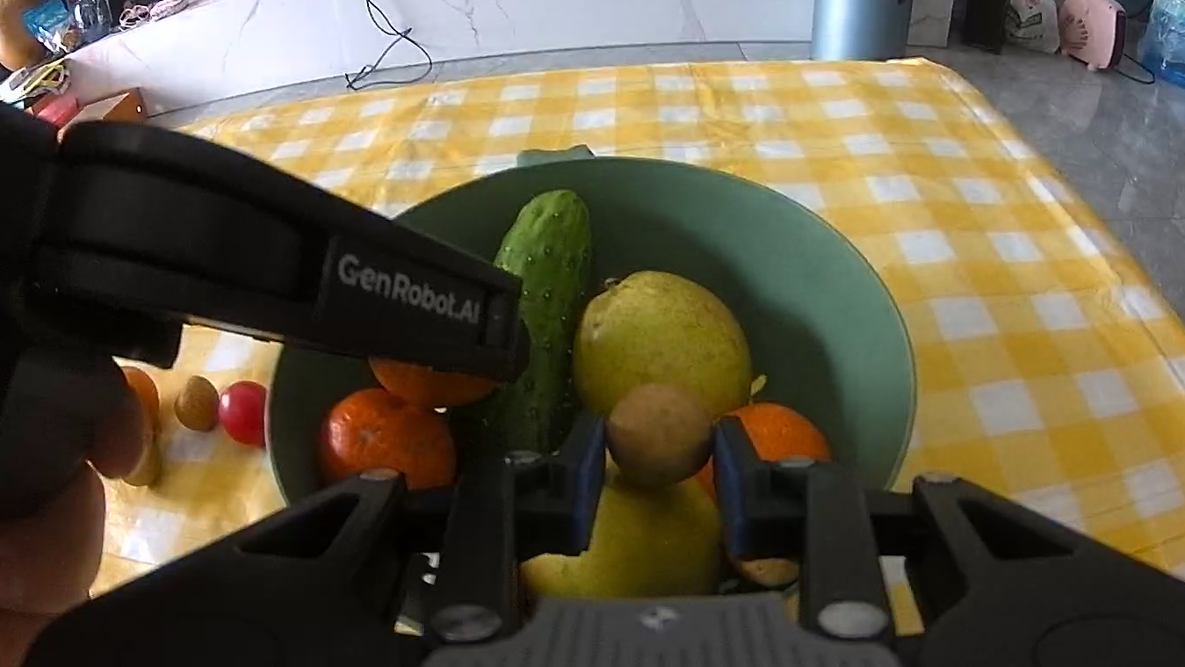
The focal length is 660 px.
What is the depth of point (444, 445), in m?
0.184
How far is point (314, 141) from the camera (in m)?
0.471
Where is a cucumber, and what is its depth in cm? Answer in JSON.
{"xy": [546, 244], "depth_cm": 23.9}
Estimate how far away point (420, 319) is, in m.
0.096
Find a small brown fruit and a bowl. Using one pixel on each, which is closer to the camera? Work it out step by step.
Small brown fruit: pixel (659, 427), depth: about 13.6 cm
Bowl: pixel (829, 344), depth: about 23.2 cm
Compare the depths: 13.6 < 23.2
Closer to the camera: small brown fruit
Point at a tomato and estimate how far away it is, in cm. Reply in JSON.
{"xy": [243, 399], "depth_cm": 24.4}
